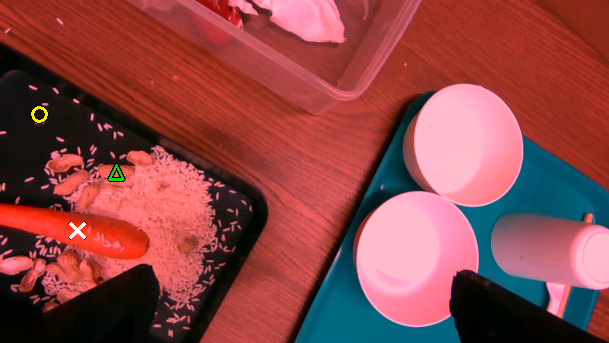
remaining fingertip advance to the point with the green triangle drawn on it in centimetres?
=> Approx. 17.5 cm.
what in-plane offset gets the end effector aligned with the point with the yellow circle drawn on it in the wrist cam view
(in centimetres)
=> Left by 23.4 cm, up by 0.0 cm.
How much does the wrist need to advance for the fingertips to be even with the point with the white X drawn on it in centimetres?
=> Approx. 13.3 cm.
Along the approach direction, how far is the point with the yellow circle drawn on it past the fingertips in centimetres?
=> Approx. 19.3 cm.
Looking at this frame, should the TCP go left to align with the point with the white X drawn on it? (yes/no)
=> Yes.
